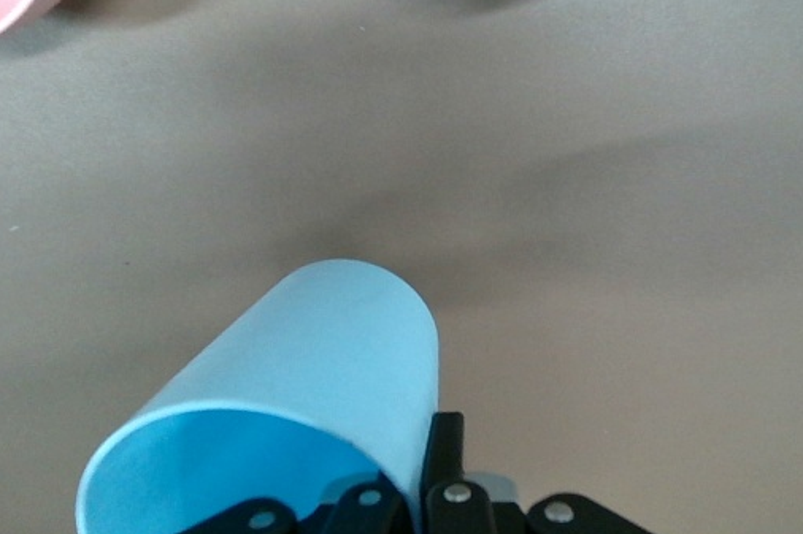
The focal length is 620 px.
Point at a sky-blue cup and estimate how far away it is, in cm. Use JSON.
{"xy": [313, 396], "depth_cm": 11.5}
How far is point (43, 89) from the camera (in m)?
0.277
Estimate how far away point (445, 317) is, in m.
0.301
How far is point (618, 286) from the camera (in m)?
0.288
